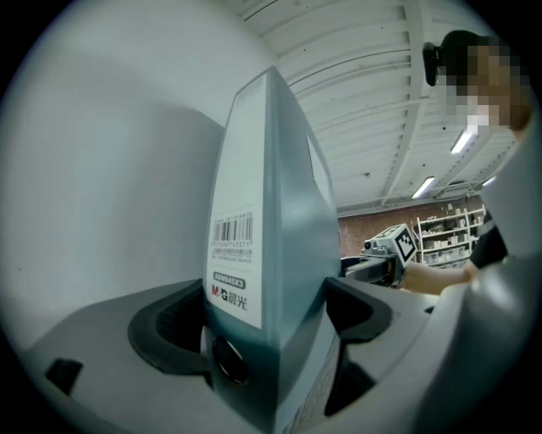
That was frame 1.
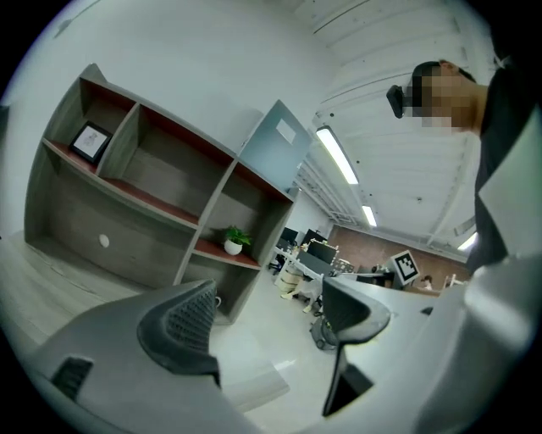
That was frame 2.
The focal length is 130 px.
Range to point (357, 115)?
1.27 m.
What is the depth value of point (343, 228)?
5.21 m.
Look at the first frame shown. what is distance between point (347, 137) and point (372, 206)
3.73 m.
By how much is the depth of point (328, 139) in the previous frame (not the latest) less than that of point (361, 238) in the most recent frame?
2.79 m.
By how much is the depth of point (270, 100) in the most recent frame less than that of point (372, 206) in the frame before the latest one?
3.60 m.
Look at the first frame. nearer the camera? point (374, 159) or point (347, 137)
Point (347, 137).
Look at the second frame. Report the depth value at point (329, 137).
1.42 m.
